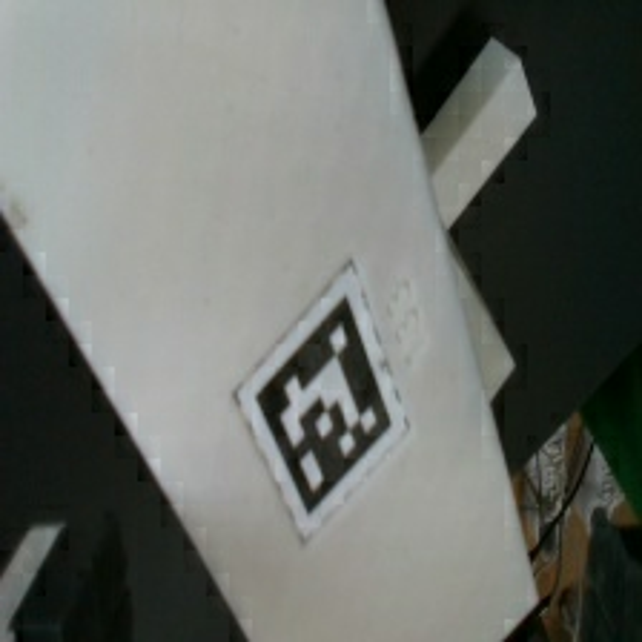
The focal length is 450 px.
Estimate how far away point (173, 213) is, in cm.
7.1
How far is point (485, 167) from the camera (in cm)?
23.1
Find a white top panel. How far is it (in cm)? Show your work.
Pixel: (202, 259)
Edge pixels: (88, 361), (455, 269)
Span in pixels = √((455 - 88)² + (361 - 269)²) = 378 px
True span ≈ 6.4 cm
Distance = focal length × true span / span in pixels = 450 × 6.4 / 378 = 7.6 cm
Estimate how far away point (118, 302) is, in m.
0.073
